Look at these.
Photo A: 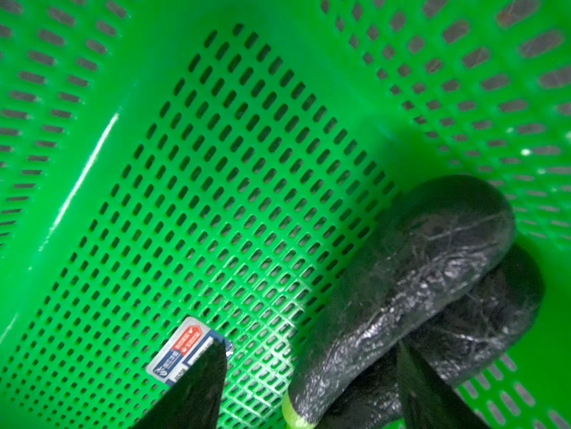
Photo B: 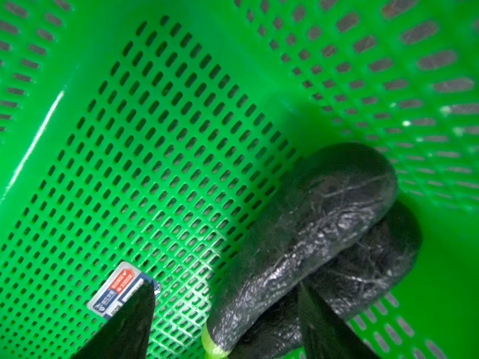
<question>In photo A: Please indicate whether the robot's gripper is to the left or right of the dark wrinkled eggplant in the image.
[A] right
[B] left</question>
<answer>B</answer>
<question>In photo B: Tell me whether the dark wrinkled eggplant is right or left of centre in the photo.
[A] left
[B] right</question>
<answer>B</answer>
